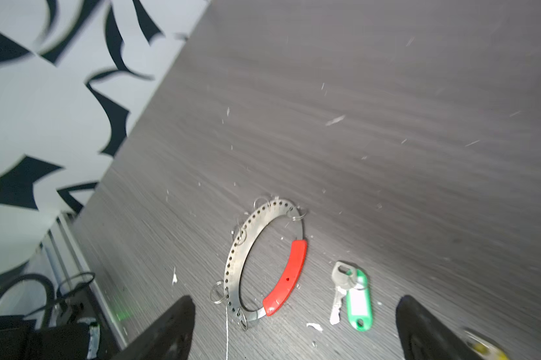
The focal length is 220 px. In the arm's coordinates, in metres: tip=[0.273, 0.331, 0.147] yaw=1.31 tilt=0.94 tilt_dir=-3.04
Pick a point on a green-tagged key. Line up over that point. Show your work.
Green-tagged key: pixel (354, 298)
Going straight down, the gripper lands at: (355, 290)
Offset right in the image ≈ -0.001 m
Offset up in the image ≈ -0.007 m
Image right, in the arm's axes = (cos(yaw), sin(yaw)) = (cos(1.31), sin(1.31)) = (0.258, 0.966)
Image up, in the arm's axes = (-sin(yaw), cos(yaw)) = (-0.966, 0.258)
Move = offset right × image right + offset up × image up = -0.001 × (0.258, 0.966) + (-0.007) × (-0.966, 0.258) = (0.007, -0.003) m
Target = tip + move = (0.273, 0.331) + (0.007, -0.003) = (0.280, 0.328) m
Distance to move = √(0.007² + (-0.003)²) = 0.008 m
Lined up before the move (within 0.02 m)? 0.008 < 0.02, so yes
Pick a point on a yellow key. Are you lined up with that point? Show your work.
Yellow key: pixel (491, 353)
Going straight down, the gripper lands at: (355, 290)
Offset right in the image ≈ 0.093 m
Offset up in the image ≈ -0.038 m
Image right, in the arm's axes = (cos(yaw), sin(yaw)) = (cos(1.31), sin(1.31)) = (0.258, 0.966)
Image up, in the arm's axes = (-sin(yaw), cos(yaw)) = (-0.966, 0.258)
Move = offset right × image right + offset up × image up = 0.093 × (0.258, 0.966) + (-0.038) × (-0.966, 0.258) = (0.061, 0.080) m
Target = tip + move = (0.273, 0.331) + (0.061, 0.080) = (0.334, 0.411) m
Distance to move = √(0.061² + 0.080²) = 0.101 m
Lined up (within 0.02 m)? 0.101 ≥ 0.02, so no
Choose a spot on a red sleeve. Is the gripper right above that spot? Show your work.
Red sleeve: pixel (287, 278)
Going straight down, the gripper lands at: (355, 290)
Offset right in the image ≈ -0.071 m
Offset up in the image ≈ 0.010 m
Image right, in the arm's axes = (cos(yaw), sin(yaw)) = (cos(1.31), sin(1.31)) = (0.258, 0.966)
Image up, in the arm's axes = (-sin(yaw), cos(yaw)) = (-0.966, 0.258)
Move = offset right × image right + offset up × image up = -0.071 × (0.258, 0.966) + 0.010 × (-0.966, 0.258) = (-0.028, -0.066) m
Target = tip + move = (0.273, 0.331) + (-0.028, -0.066) = (0.245, 0.265) m
Distance to move = √((-0.028)² + (-0.066)²) = 0.072 m
Lined up (within 0.02 m)? 0.072 ≥ 0.02, so no
